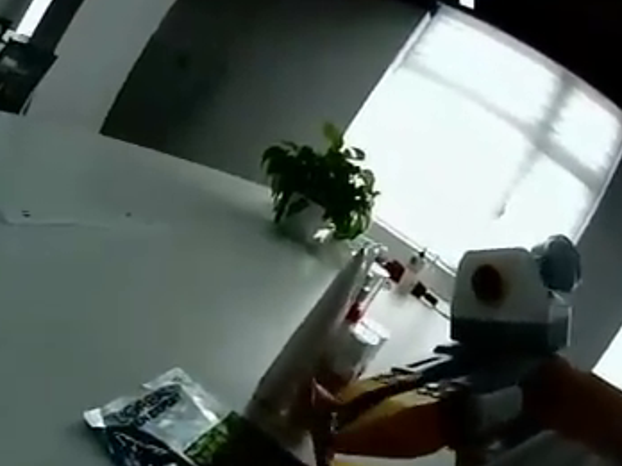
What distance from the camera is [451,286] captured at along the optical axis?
238.7cm

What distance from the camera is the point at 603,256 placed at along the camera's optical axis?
2.02 meters

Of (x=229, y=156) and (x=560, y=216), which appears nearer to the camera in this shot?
(x=560, y=216)

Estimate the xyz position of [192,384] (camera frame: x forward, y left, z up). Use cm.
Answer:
(29.9, 10.5, -13.0)

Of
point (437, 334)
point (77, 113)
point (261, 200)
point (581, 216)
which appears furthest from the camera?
point (77, 113)

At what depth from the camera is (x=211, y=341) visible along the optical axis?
1.261 feet

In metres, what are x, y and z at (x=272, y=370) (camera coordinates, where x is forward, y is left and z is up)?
(0.285, 0.031, -0.108)

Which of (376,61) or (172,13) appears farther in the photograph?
(172,13)

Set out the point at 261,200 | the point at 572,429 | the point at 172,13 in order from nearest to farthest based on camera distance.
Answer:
1. the point at 572,429
2. the point at 261,200
3. the point at 172,13

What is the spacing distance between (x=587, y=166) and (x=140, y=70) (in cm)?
396.7

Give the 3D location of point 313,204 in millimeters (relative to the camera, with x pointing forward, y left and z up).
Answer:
(1095, -8, 83)

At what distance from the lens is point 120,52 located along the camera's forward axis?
2.47 metres

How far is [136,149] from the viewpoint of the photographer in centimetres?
109.7

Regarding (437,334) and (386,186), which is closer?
(437,334)

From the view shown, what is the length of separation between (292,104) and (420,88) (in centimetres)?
97.2

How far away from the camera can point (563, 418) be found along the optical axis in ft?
0.71

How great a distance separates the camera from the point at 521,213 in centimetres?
229.6

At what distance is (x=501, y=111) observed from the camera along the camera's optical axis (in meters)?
2.38

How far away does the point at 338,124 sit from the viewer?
8.843 ft

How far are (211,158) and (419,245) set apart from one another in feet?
5.76

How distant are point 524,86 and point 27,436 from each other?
3.04 m

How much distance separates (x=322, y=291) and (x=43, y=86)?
2.65 m

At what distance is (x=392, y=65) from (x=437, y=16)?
2.055ft
